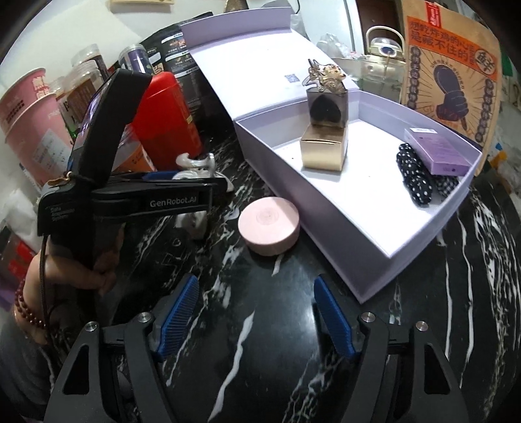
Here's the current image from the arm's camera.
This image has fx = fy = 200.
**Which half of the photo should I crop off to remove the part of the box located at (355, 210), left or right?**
right

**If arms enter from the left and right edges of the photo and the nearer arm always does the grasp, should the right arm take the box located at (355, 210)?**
yes

